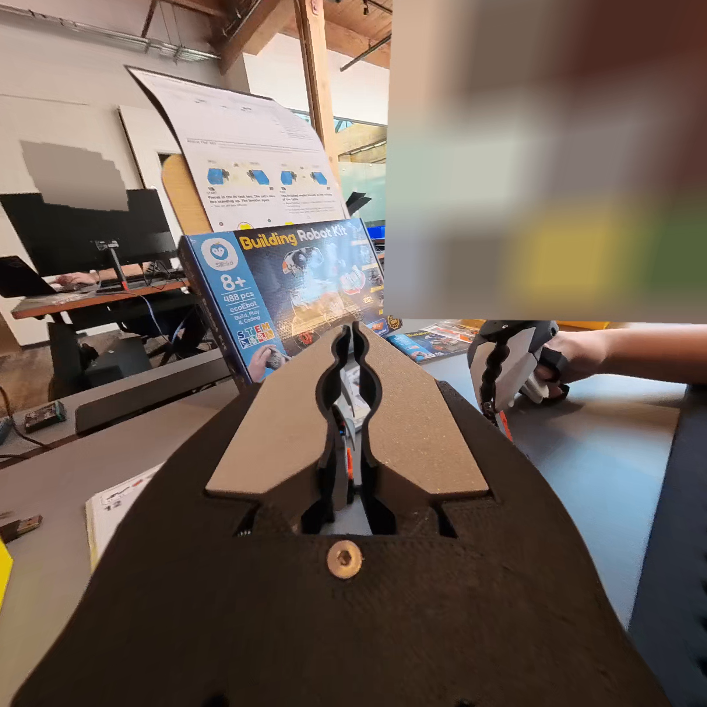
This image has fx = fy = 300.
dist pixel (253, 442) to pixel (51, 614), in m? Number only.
0.3
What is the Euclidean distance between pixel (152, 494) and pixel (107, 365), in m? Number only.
1.7
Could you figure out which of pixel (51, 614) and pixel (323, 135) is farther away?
pixel (323, 135)
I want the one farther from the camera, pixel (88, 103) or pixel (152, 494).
pixel (88, 103)
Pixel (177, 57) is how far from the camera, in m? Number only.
3.5
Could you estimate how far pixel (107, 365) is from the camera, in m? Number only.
1.4
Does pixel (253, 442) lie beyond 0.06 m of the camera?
Yes
